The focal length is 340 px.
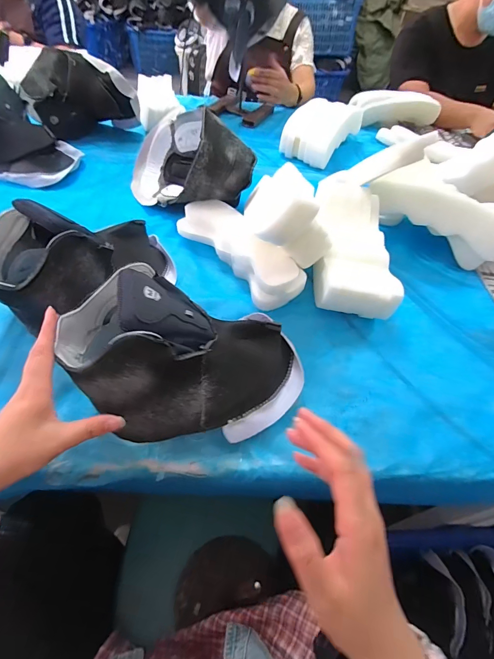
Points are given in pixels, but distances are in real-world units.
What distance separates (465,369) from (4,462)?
575mm

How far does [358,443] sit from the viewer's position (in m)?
0.42

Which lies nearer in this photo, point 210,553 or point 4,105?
point 210,553

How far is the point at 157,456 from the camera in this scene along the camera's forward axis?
38.7cm

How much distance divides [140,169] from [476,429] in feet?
2.53

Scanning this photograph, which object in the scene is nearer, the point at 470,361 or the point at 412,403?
the point at 412,403

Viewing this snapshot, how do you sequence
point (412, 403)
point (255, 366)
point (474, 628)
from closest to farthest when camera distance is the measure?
point (255, 366)
point (412, 403)
point (474, 628)

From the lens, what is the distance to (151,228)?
2.059ft

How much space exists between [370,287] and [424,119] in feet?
2.92

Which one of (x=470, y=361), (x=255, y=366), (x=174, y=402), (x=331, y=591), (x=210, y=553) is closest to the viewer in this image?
(x=331, y=591)

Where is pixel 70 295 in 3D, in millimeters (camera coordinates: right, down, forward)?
(-216, -42, 416)

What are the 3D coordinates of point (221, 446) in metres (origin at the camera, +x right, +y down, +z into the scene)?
(-0.030, 0.137, 0.397)

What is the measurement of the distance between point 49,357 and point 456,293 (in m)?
0.64

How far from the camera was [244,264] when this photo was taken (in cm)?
55.6

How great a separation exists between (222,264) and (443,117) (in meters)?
0.97

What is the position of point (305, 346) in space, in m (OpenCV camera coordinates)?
(0.085, 0.025, 0.493)

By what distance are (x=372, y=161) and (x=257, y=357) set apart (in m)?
0.41

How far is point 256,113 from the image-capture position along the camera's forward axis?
102.1 cm

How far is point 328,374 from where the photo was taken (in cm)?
47.4

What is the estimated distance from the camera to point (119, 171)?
751 mm

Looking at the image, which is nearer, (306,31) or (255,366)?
(255,366)

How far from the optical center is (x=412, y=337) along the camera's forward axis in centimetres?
54.0

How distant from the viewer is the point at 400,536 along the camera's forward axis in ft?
2.55
